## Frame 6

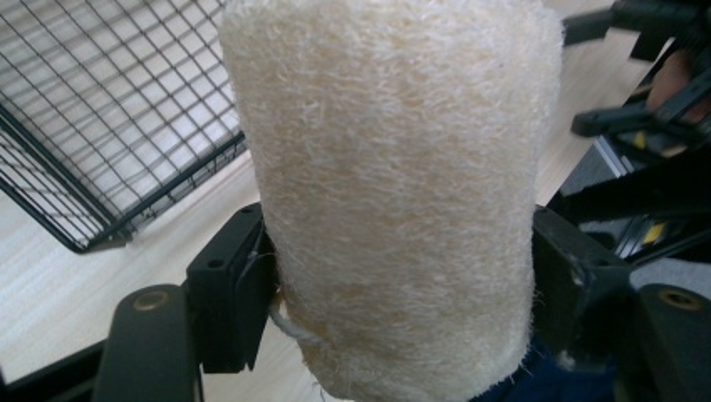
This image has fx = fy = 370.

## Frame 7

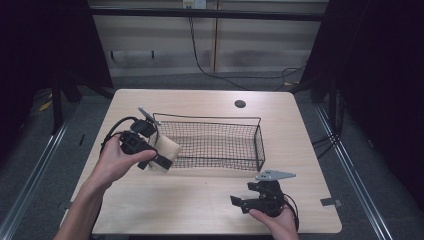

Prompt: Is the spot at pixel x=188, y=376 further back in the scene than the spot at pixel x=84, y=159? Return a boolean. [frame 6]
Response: False

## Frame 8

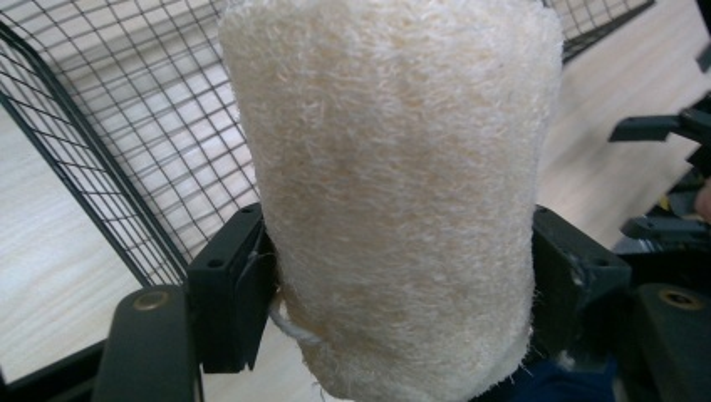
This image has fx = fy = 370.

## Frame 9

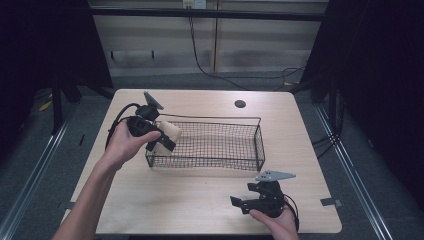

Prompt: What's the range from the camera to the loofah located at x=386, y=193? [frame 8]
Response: The depth is 2.1 inches.

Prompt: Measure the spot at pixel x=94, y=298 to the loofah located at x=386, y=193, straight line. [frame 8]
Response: 8.5 inches

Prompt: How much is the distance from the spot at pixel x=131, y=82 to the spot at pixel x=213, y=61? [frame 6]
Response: It's about 1.9 inches.

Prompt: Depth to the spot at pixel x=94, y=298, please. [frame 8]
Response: Roughly 7.9 inches.

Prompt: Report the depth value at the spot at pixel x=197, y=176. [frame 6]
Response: Around 8.6 inches.

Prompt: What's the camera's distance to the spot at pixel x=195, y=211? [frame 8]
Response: That's 8.6 inches.

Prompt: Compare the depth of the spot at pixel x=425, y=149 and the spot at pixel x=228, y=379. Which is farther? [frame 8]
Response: I think the spot at pixel x=228, y=379.

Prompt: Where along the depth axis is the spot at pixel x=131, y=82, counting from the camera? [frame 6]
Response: I'd say 8.3 inches.

